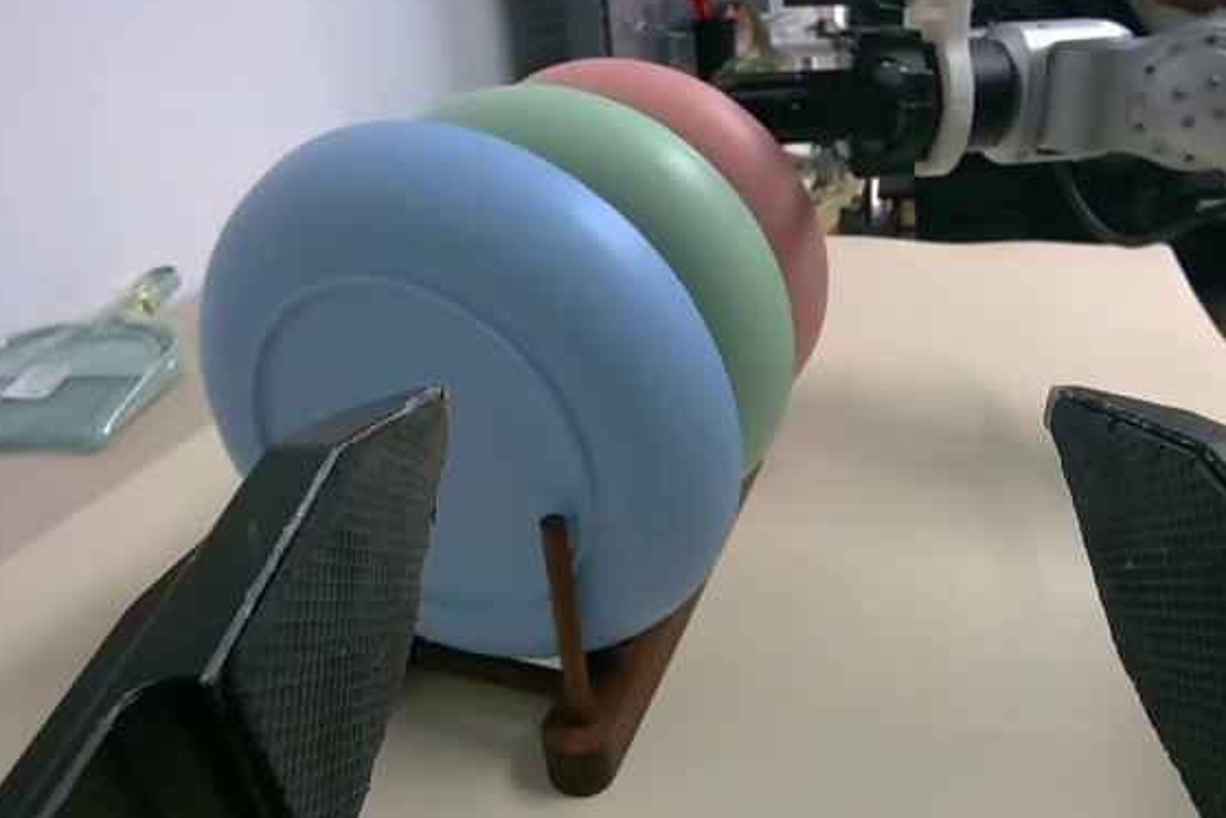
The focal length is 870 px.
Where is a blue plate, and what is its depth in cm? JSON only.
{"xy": [409, 255], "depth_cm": 22.8}
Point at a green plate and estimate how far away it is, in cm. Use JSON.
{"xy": [661, 185], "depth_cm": 28.2}
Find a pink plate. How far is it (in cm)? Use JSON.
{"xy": [685, 106], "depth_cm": 34.3}
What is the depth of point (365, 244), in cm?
23.1
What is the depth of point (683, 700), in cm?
28.9
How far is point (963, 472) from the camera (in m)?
0.400
